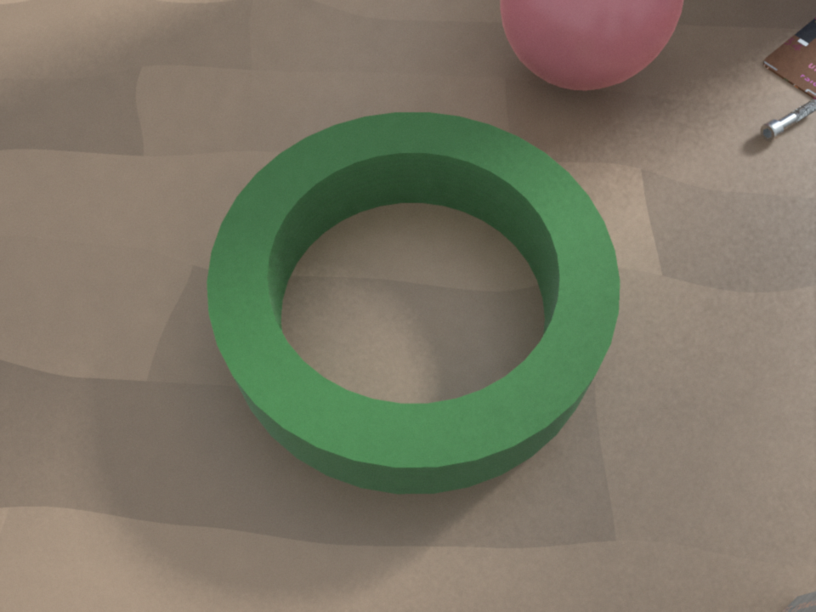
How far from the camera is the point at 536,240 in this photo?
208 millimetres

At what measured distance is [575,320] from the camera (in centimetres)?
18.5

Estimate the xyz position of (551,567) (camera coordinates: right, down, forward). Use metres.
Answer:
(0.035, 0.064, 0.180)

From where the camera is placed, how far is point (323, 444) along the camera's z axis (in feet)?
0.56

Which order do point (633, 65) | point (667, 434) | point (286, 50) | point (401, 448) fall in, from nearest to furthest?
point (401, 448), point (667, 434), point (633, 65), point (286, 50)

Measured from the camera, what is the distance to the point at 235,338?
0.18 metres

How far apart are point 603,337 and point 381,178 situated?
81 mm

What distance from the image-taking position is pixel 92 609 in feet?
0.57

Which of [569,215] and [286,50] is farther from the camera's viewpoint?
[286,50]

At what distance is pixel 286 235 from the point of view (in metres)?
0.21

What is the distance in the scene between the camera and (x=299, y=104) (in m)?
0.25

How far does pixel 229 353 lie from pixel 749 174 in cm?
17.2

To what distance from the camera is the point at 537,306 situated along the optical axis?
0.703ft

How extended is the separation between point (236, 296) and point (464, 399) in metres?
0.06

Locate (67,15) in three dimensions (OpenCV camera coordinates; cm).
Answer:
(-12.5, -10.7, 27.2)

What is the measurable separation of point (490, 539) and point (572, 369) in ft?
0.15
